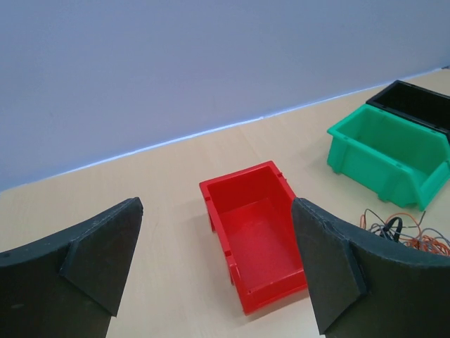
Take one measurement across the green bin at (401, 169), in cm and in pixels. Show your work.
Real span ≈ 13.5 cm
Opposite edges: (374, 191), (402, 119)
Apparent span = √((402 - 374)² + (191 - 119)²) = 77 px
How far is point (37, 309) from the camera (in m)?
0.069
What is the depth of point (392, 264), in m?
0.061
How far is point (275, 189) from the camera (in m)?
0.419
